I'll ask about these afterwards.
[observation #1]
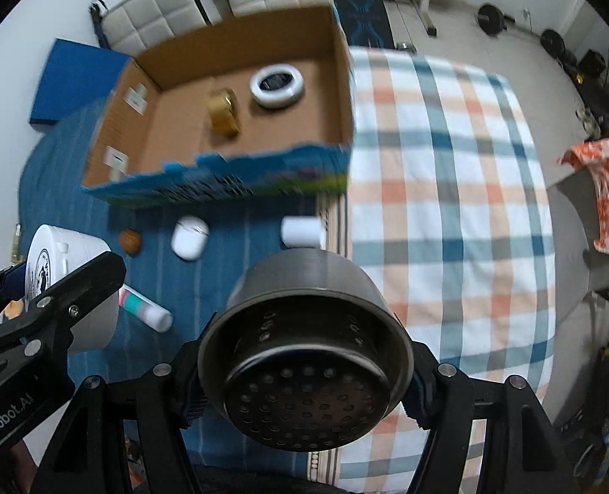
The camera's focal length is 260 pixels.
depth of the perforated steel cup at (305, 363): 6.3 centimeters
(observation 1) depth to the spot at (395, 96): 32.1 centimeters
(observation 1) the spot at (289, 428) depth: 7.1 centimeters
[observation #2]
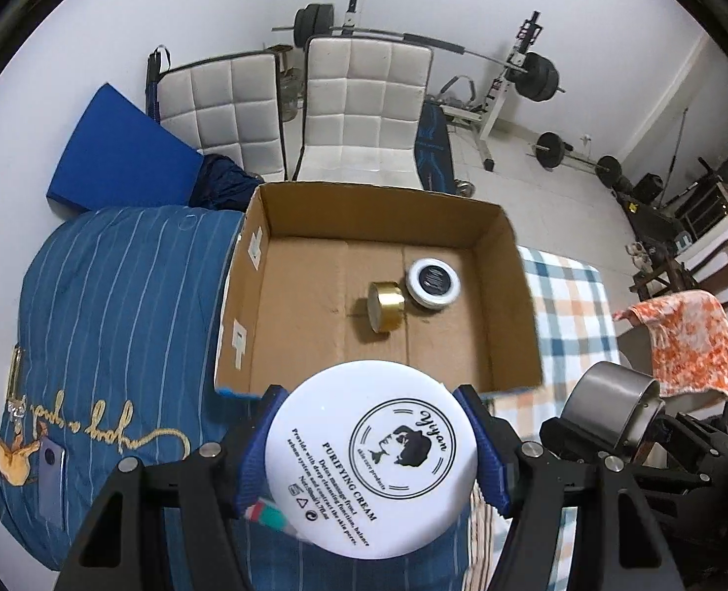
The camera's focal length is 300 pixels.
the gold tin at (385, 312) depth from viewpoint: 34.0 centimeters
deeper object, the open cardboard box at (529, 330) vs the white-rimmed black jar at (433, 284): The white-rimmed black jar
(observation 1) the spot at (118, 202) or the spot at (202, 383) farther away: The spot at (118, 202)
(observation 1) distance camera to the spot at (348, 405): 6.9 centimeters
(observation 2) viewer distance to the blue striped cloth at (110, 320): 32.7 centimeters
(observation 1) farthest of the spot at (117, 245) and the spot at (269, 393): The spot at (117, 245)
